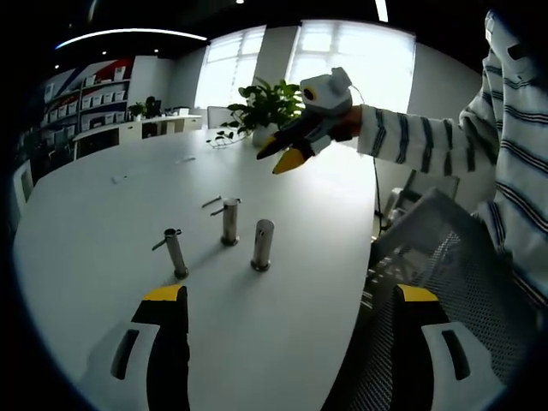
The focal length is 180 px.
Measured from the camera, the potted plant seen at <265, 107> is 74.0 centimetres away.
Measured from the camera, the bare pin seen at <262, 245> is 19.9 centimetres away.
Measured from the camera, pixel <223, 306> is 16.4 centimetres away.
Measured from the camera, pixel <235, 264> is 21.9 centimetres away.
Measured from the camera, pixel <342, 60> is 179.3 centimetres away.
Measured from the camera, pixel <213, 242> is 24.2 centimetres away.
